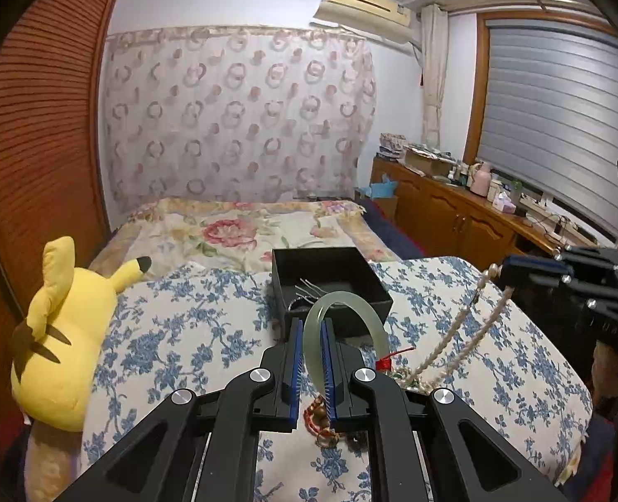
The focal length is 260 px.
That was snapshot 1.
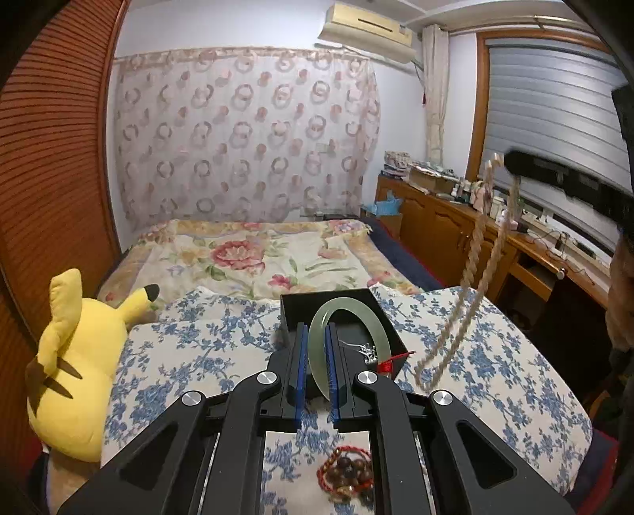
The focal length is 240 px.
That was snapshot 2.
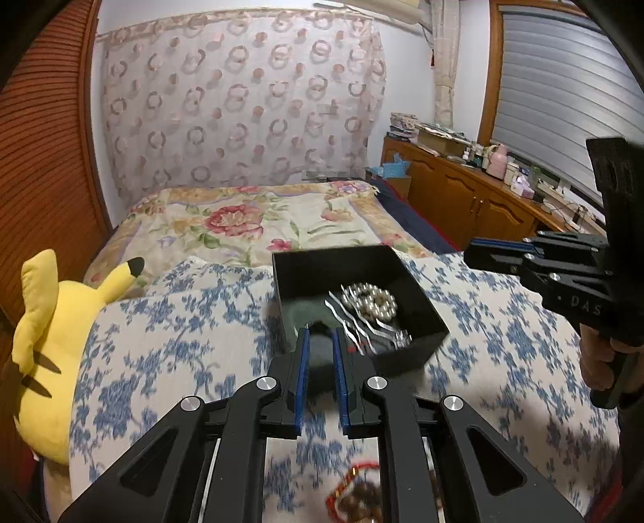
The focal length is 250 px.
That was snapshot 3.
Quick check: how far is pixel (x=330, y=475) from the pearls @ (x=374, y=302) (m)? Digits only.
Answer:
0.172
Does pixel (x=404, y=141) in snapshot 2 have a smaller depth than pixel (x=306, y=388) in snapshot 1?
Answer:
No
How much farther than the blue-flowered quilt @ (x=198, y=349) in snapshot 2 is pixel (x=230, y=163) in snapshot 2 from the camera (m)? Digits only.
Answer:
1.466
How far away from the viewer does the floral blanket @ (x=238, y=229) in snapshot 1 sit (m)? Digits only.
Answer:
1.169
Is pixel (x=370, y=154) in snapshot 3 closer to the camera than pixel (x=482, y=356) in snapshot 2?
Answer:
No
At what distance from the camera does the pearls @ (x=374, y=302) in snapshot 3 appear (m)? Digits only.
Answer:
0.253
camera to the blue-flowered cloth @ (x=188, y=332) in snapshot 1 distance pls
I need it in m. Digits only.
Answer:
0.277
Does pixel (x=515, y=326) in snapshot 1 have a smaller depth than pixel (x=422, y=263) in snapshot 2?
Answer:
Yes
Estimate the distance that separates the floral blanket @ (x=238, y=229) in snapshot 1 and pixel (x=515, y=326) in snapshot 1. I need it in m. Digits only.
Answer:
1.118
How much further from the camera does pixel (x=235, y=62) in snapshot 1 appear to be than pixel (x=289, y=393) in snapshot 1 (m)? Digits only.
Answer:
1.446
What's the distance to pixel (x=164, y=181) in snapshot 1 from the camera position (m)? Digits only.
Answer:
1.802
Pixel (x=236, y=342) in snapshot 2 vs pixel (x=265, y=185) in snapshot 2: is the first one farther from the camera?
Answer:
No
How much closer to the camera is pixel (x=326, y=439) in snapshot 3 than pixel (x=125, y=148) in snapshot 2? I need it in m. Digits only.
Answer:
1.184
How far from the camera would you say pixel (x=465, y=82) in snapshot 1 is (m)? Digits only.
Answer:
1.489
